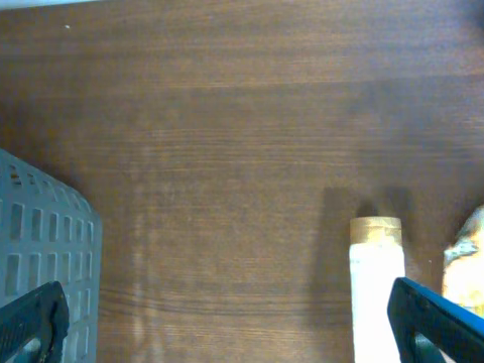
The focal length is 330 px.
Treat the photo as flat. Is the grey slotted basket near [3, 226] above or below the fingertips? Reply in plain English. The grey slotted basket near [3, 226] appears above the fingertips in the photo.
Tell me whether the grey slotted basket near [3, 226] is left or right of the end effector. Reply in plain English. Left, judging by the image.
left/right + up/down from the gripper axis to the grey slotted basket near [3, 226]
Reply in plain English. You'd move 15.1 cm left and 5.0 cm down.
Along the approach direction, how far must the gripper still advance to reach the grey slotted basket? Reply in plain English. 11.1 cm more.
